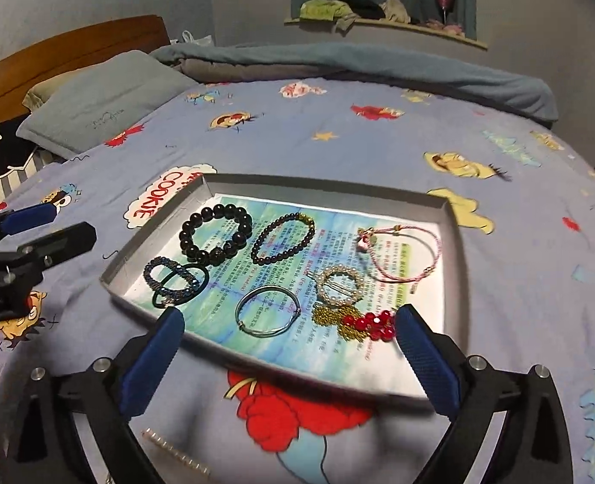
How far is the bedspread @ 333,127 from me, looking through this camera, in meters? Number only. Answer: 0.484
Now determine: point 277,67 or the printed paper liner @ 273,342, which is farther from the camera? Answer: point 277,67
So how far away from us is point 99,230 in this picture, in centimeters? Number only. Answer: 28.9
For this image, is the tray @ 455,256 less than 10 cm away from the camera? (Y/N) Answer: N
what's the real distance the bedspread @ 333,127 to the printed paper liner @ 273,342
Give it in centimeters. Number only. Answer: 43.4
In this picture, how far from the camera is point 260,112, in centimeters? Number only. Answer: 58.5
